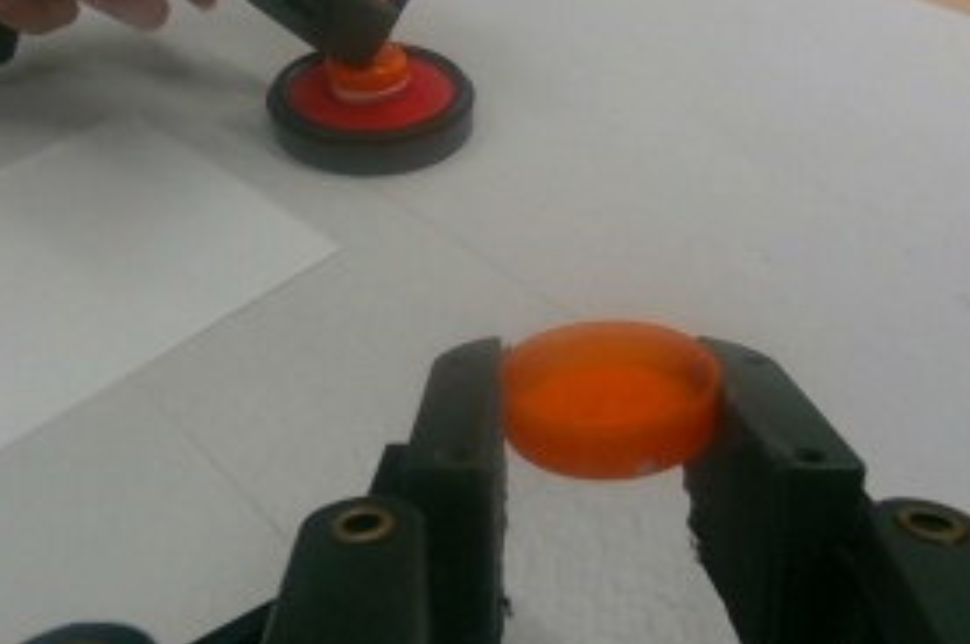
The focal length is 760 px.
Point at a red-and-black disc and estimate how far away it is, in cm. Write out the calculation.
Pixel: (390, 138)
Edge pixels: (273, 123), (471, 102)
Apparent span = sqrt((471 - 273)^2 + (123 - 102)^2) = 199 px
Physical span: about 6.4 cm
Depth = focal length * physical span / apparent span = 760 * 6.4 / 199 = 24.4 cm
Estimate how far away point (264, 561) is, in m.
0.150
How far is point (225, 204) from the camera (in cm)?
22.9
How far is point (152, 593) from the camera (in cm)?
14.5
